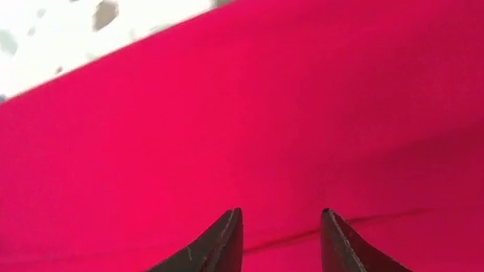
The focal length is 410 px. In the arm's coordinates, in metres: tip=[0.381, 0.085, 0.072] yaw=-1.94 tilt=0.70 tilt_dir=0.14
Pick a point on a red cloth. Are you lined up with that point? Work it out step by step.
Red cloth: at (414, 86)
Spot straight below the gripper: (325, 179)
Offset right in the picture ≈ 0.038 m
Offset up in the picture ≈ 0.046 m
Picture right, in the arm's axes = (cos(yaw), sin(yaw)) = (cos(-1.94), sin(-1.94)) = (-0.361, -0.933)
Picture up, in the arm's axes = (-sin(yaw), cos(yaw)) = (0.933, -0.361)
Move = offset right × picture right + offset up × picture up = 0.038 × (-0.361, -0.933) + 0.046 × (0.933, -0.361) = (0.029, -0.052) m
New position = tip + move = (0.381, 0.085) + (0.029, -0.052) = (0.410, 0.033) m
Length of the move = √(0.029² + (-0.052)²) = 0.060 m
Lined up (within 0.02 m)? 0.060 ≥ 0.02, so no
